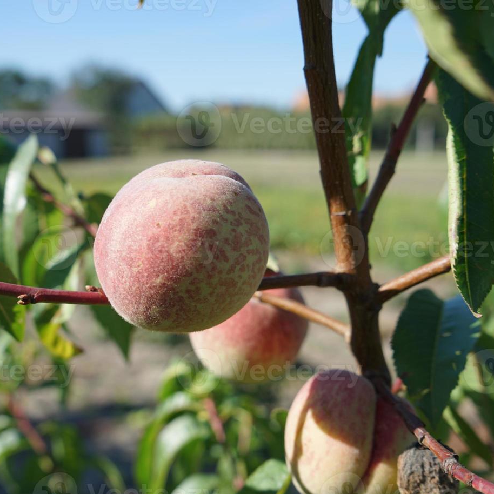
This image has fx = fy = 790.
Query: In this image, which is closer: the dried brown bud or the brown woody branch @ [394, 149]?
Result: Should be the dried brown bud.
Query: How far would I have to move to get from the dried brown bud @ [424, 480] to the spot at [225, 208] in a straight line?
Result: roughly 12.3cm
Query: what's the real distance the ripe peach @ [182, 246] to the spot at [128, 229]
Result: Approximately 2.3cm.
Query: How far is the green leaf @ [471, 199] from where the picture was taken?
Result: I'd say 27.9cm.
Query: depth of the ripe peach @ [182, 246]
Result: Somewhere near 27.5cm.
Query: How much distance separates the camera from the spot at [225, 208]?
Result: Depth: 28.3cm.
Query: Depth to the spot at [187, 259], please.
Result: It's 27.5cm away.
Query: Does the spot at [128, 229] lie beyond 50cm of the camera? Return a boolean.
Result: false
